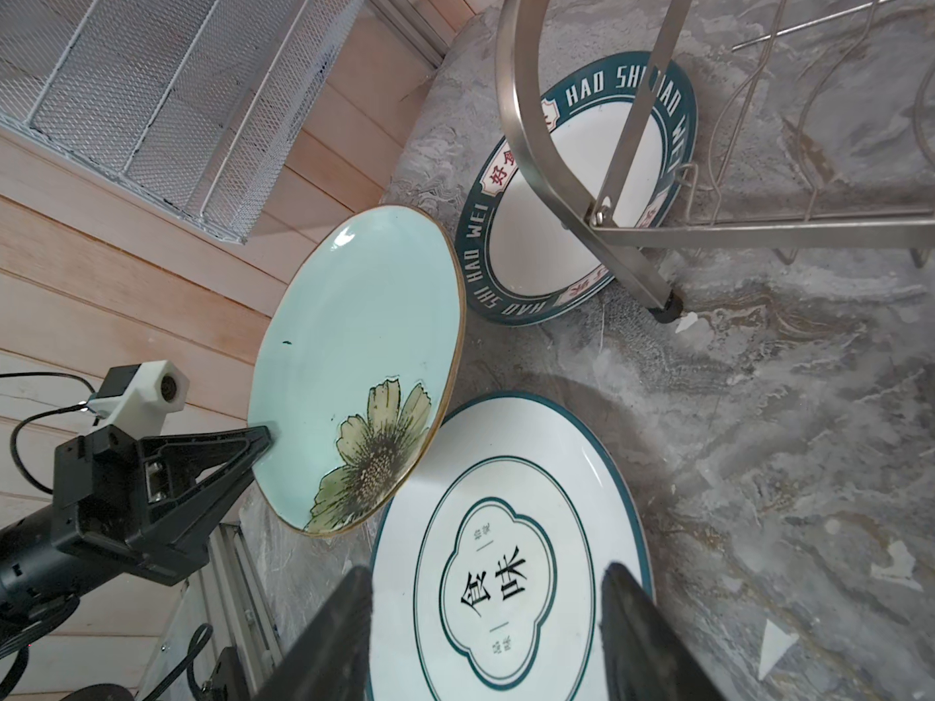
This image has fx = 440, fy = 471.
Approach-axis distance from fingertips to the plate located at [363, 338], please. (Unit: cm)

Looking down the gripper's axis, the fingertips are behind the plate located at [363, 338] by 19.6 cm.

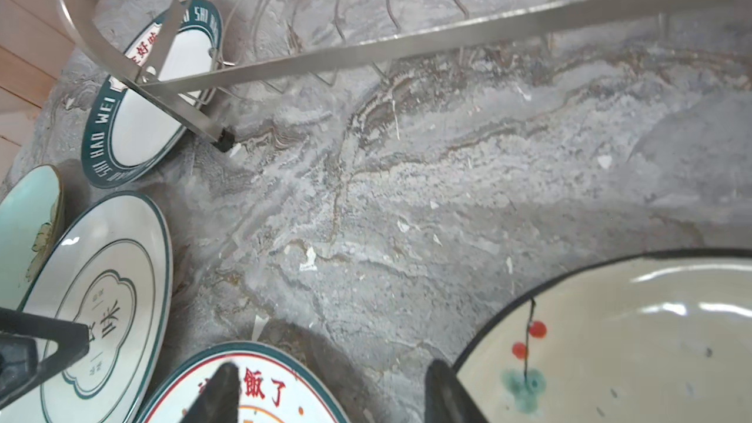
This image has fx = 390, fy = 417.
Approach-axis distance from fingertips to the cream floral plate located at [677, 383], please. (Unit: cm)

Looking down the gripper's axis, the fingertips are behind the cream floral plate located at [677, 383] by 2.8 cm.

